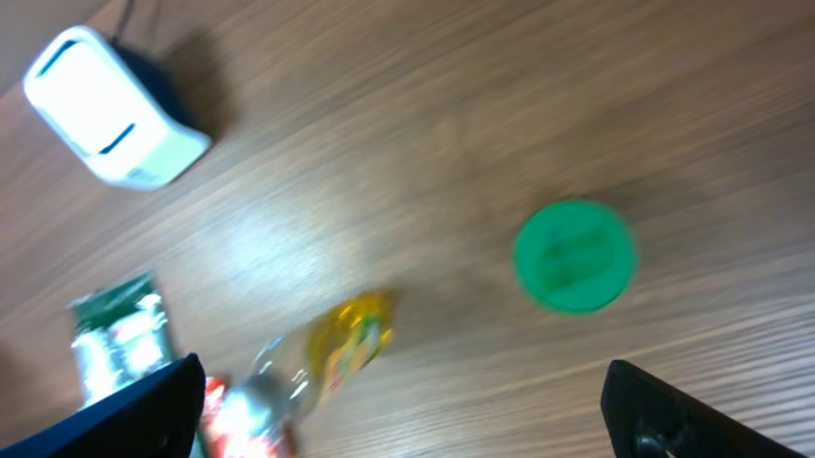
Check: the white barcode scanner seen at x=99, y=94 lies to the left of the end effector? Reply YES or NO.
YES
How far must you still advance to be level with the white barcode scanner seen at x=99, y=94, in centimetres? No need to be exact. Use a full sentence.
Measured along the approach axis, the fingertips are short of the white barcode scanner seen at x=99, y=94 by 29 cm.
